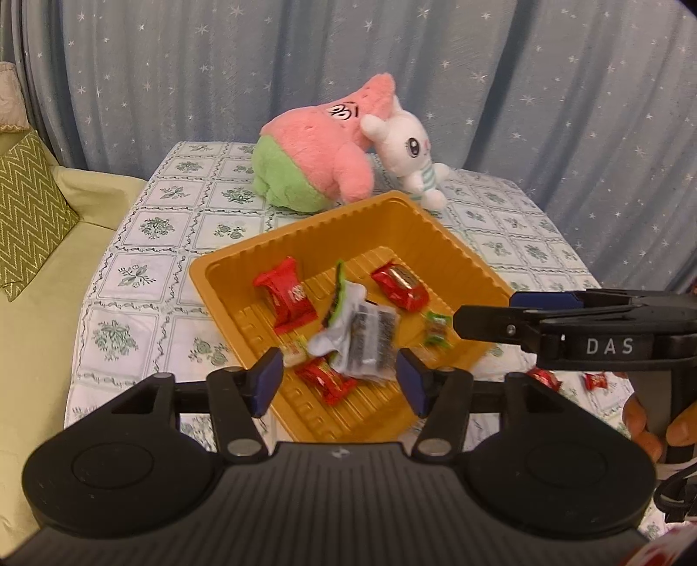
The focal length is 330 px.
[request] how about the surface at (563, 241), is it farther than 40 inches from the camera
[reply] no
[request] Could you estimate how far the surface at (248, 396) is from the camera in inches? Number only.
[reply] 3.6
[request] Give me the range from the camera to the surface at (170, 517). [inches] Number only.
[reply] 1.5
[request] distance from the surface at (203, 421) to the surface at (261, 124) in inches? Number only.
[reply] 28.5
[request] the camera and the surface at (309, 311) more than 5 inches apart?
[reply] yes
